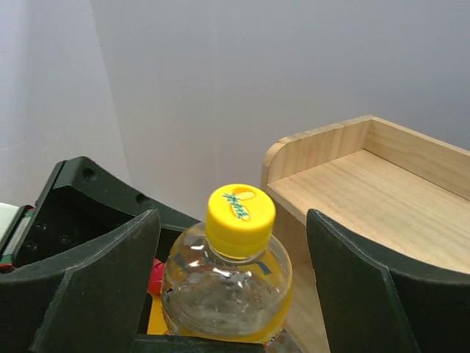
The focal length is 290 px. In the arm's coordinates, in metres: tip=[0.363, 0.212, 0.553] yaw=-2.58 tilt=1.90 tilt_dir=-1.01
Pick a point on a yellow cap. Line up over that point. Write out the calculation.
Yellow cap: at (240, 212)
Where the gripper would land: (233, 339)
Offset right in the picture ≈ 0.004 m
Offset up in the picture ≈ -0.022 m, ignoring height (the point only appears above the landing spot because of the viewpoint)
Picture right, in the arm's axes = (cos(yaw), sin(yaw)) = (cos(-2.58), sin(-2.58)) = (-0.846, -0.533)
Picture up, in the arm's axes = (-sin(yaw), cos(yaw)) = (0.533, -0.846)
Move = offset right * picture right + offset up * picture up = 0.004 * (-0.846, -0.533) + (-0.022) * (0.533, -0.846) = (-0.015, 0.016) m
Goal = tip + move = (0.363, 0.212) + (-0.015, 0.016) = (0.348, 0.228) m
Length of the move = sqrt((-0.015)^2 + 0.016^2) = 0.022 m
Lined up before the move (within 0.02 m)? 0.022 >= 0.02, so no
